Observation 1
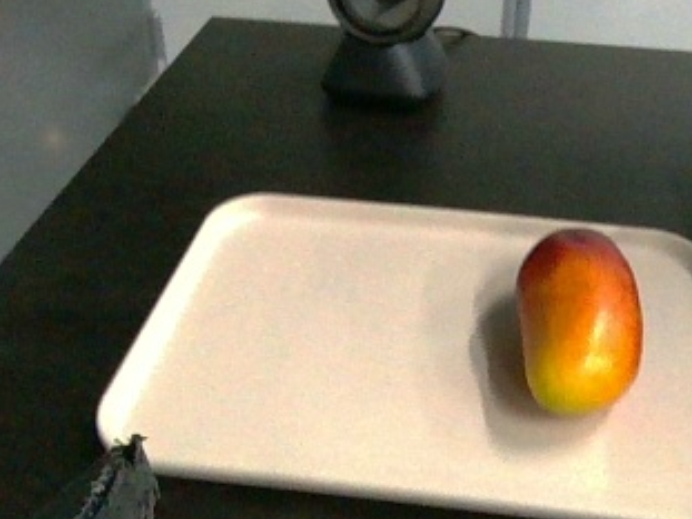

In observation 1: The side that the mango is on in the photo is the right.
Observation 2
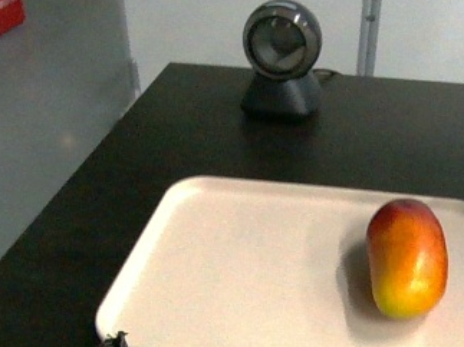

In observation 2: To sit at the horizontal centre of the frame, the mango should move left.
